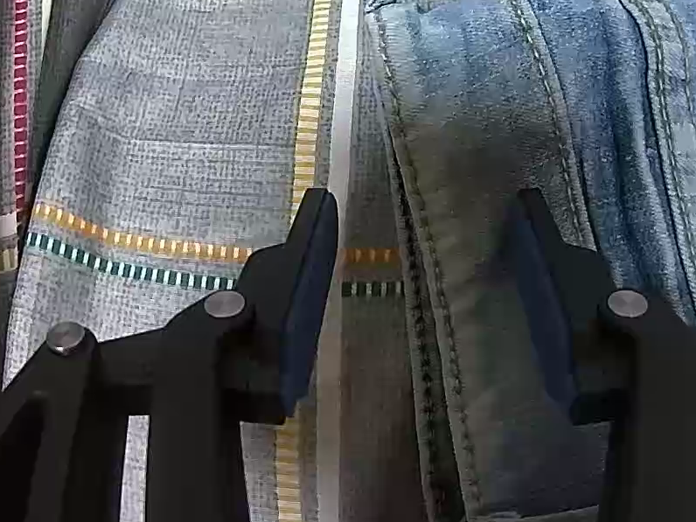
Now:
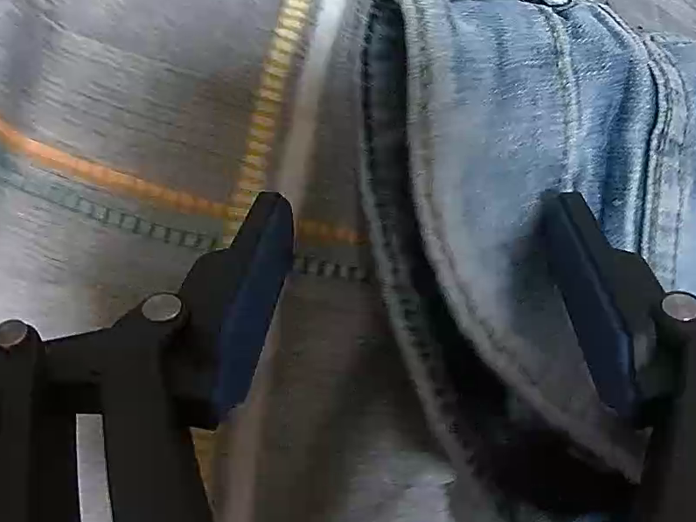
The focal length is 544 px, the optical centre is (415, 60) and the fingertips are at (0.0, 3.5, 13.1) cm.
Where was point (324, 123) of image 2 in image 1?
[359, 161]
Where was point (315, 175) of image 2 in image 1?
[357, 208]
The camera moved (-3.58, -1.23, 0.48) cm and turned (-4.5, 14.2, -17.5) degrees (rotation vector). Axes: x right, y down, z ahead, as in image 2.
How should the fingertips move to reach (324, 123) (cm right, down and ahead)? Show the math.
In image 1: (359, 161)
Lens distortion: small
Without the rotation = (359, 161) rotated by (4.5, -14.2, 17.5) degrees = (196, 79)
Disparity in x = 196 - 324 = -128 px
Pixels from centre = 196 - 415 = -219 px
Depth = (focal length * move right - pixels from centre * move ahead) / disparity = (544 * (-3.58) - (-219) * 0.48) / (-128) = (-1947.52 - (-105.12)) / (-128) = -1842.4 / (-128) = 14.4 cm
Right of the camera = (x - centre x) * depth / focal length = (324 - 415) * 14.4 / 544 = -2.4 cm
Down from the camera = (y - centre y) * depth / focal length = (123 - 60) * 14.4 / 544 = 1.7 cm
From the fingertips = (right, down, depth) - fingertips = (-2.4, 1.7, 14.4) - (0.0, 3.5, 13.1) = (-2.4, -1.8, 1.3) cm
Is that point where the fingertips would close? no
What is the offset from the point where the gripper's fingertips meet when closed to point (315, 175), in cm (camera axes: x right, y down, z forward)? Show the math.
In image 1: (357, 208)
Lens distortion: small
Without the rotation = (357, 208) rotated by (4.5, -14.2, 17.5) degrees = (180, 125)
Disparity in x = 180 - 315 = -135 px
Pixels from centre = 180 - 415 = -235 px
Depth = (focal length * move right - pixels from centre * move ahead) / disparity = (544 * (-3.58) - (-235) * 0.48) / (-135) = (-1947.52 - (-112.8)) / (-135) = -1834.72 / (-135) = 13.6 cm
Right of the camera = (x - centre x) * depth / focal length = (315 - 415) * 13.6 / 544 = -2.5 cm
Down from the camera = (y - centre y) * depth / focal length = (175 - 60) * 13.6 / 544 = 2.9 cm
From the fingertips = (right, down, depth) - fingertips = (-2.5, 2.9, 13.6) - (0.0, 3.5, 13.1) = (-2.5, -0.6, 0.5) cm
Is that point where the fingertips would close? maybe
